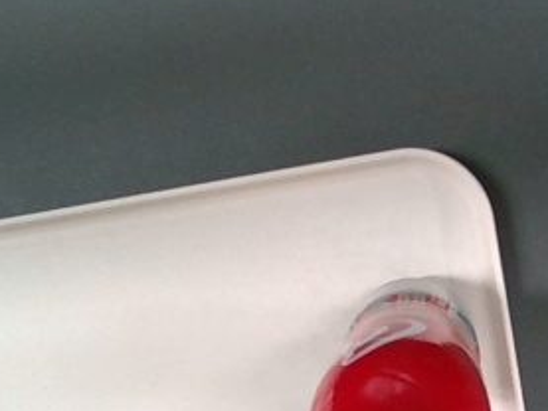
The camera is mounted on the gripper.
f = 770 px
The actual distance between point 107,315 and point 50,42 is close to 123 millimeters.
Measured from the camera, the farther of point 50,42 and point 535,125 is point 50,42.
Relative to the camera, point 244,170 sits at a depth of 338 millimeters.
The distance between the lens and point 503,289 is 305 millimeters.
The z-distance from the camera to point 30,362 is 366 millimeters.
